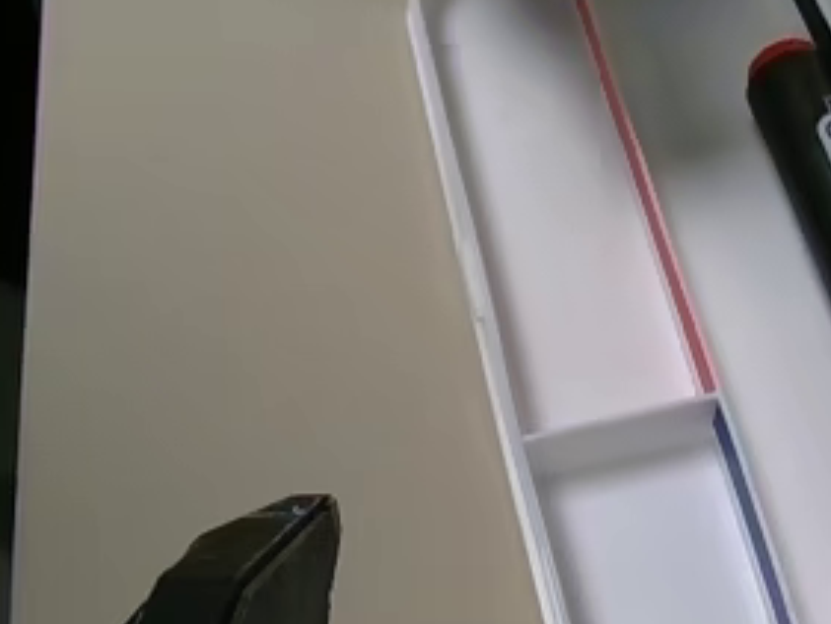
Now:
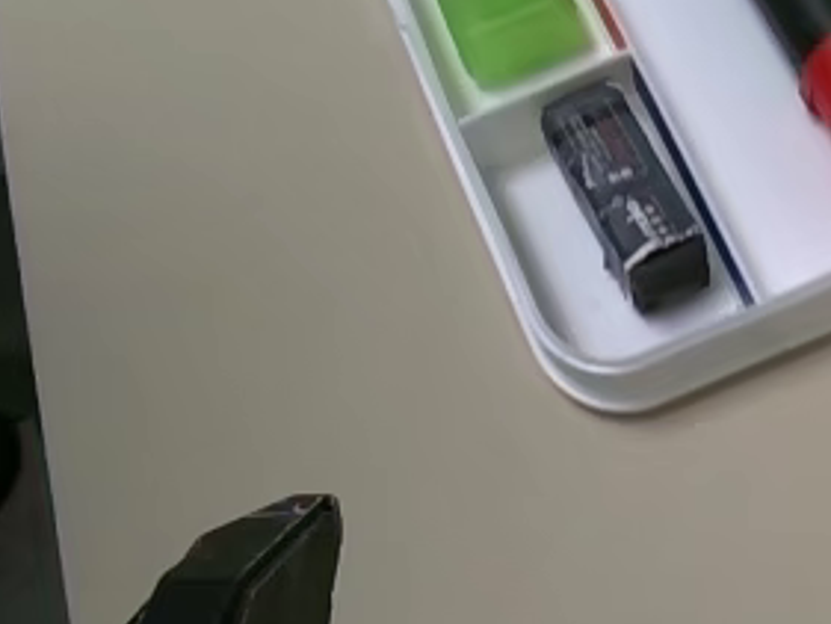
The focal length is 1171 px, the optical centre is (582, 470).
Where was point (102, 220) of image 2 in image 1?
[122, 456]
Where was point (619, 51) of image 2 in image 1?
[705, 394]
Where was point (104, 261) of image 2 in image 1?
[117, 505]
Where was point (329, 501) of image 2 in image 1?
on the gripper
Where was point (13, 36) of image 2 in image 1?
[62, 230]
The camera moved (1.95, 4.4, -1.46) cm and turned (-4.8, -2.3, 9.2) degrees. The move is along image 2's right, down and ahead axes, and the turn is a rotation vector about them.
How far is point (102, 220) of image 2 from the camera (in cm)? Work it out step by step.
Same point in image 1: (122, 456)
Lens distortion: small
With the camera's turn undone = (122, 456) rotated by (4.8, 2.3, -9.2) degrees = (170, 428)
Parallax in y = 428 − 220 = 208 px
Pixels from centre = 428 − 470 = -42 px
Depth = (focal length × move down − pixels from centre × move ahead) / parallax = (1171 × 4.4 − (-42) × (-1.46)) / 208 = (5152.4 − 61.32) / 208 = 5091.08 / 208 = 24.5 cm
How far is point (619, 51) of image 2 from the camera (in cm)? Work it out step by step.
Same point in image 1: (705, 394)
Lens distortion: small
With the camera's turn undone = (705, 394) rotated by (4.8, 2.3, -9.2) degrees = (732, 272)
Parallax in y = 272 − 51 = 221 px
Pixels from centre = 272 − 470 = -198 px
Depth = (focal length × move down − pixels from centre × move ahead) / parallax = (1171 × 4.4 − (-198) × (-1.46)) / 221 = (5152.4 − 289.08) / 221 = 4863.32 / 221 = 22.0 cm
